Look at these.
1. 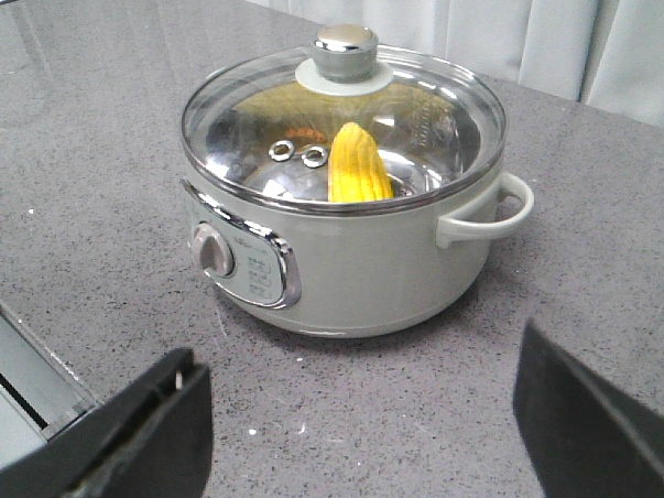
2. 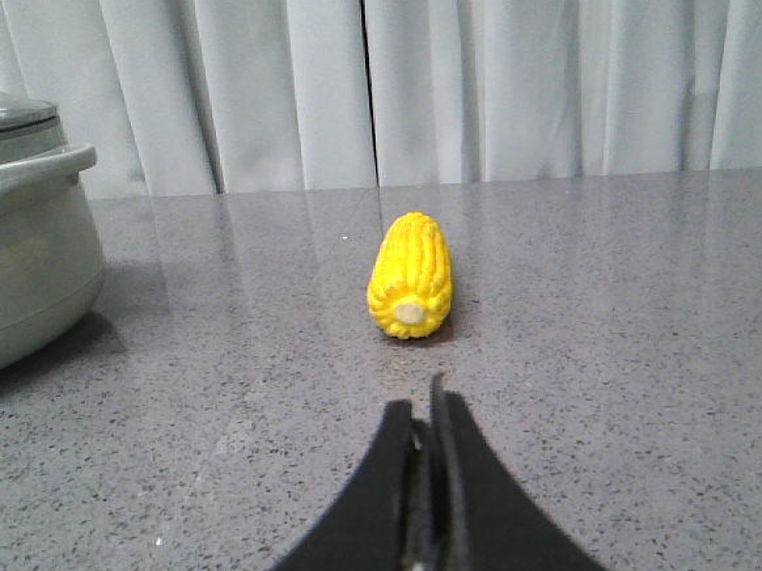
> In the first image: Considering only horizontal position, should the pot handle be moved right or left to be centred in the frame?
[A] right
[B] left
[B]
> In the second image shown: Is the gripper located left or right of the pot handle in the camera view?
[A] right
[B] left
[A]
